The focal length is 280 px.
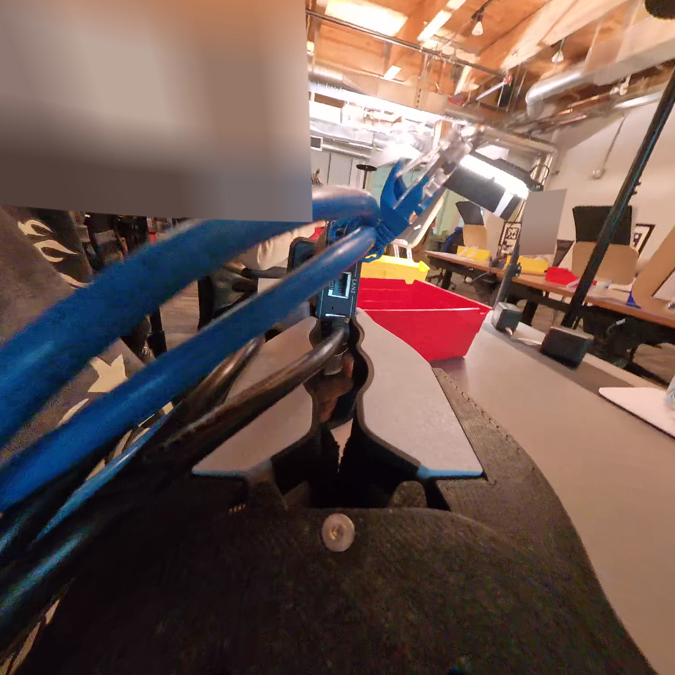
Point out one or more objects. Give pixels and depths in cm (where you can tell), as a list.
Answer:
- black cable (277, 380)
- switch (338, 292): 13.0 cm
- clear plug (442, 160)
- red bin (420, 321): 43.2 cm

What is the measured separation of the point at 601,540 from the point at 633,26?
4457 mm

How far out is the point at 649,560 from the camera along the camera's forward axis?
223mm

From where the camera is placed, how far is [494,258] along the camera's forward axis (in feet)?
8.072

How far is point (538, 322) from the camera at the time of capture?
332.7cm

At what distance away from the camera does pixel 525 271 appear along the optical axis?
2.441 m

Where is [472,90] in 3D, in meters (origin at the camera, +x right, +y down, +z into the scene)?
(2.126, -3.879, 4.454)

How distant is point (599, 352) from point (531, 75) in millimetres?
5198

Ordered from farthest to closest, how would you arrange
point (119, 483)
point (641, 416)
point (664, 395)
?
point (664, 395) > point (641, 416) > point (119, 483)

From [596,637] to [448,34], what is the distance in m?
5.701

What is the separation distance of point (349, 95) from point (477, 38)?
1.812 m

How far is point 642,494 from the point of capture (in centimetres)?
28.4

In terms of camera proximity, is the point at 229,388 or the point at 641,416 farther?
the point at 641,416

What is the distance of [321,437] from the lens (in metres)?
0.289

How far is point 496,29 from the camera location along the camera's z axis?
3594 millimetres

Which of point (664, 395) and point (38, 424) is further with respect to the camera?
point (664, 395)

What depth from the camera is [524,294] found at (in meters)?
2.131

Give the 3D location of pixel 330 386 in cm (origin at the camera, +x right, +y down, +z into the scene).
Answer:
(-0.5, 3.5, 20.2)
